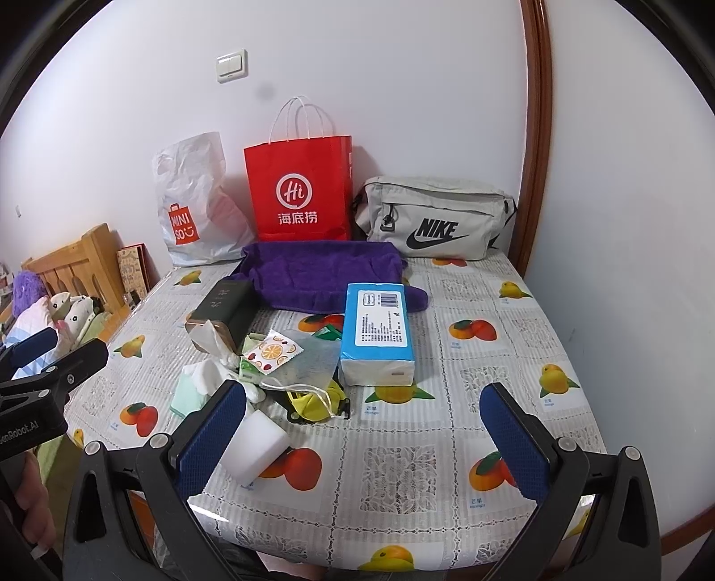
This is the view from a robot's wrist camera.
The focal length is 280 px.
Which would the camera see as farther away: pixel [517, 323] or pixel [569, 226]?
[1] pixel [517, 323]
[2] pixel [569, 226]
[2]
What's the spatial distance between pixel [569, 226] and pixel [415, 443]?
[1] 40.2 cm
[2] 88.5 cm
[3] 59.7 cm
[3]
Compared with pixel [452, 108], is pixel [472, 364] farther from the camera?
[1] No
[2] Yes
[1]
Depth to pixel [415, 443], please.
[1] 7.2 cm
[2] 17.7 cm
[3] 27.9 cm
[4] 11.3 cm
[3]
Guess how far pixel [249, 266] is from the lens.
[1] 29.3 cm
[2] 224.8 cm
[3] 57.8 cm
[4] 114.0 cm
[3]
